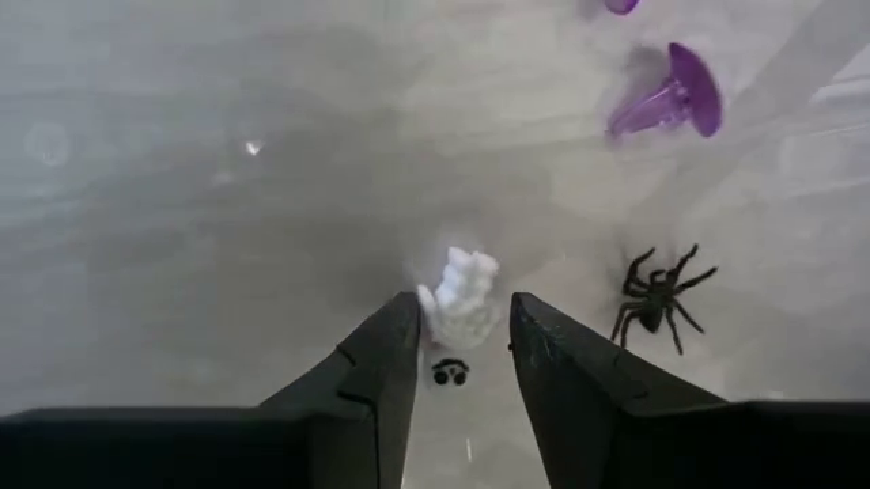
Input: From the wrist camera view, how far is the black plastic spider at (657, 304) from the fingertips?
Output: 5.5 cm
